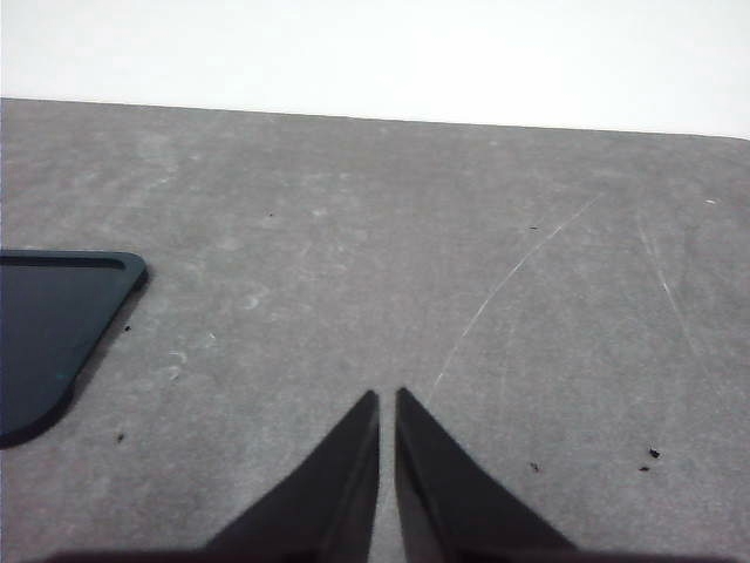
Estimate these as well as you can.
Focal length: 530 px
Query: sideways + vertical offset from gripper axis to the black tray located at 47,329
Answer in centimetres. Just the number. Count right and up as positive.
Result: -19.7, -6.6
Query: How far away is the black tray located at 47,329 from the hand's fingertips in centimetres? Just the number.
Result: 27.1
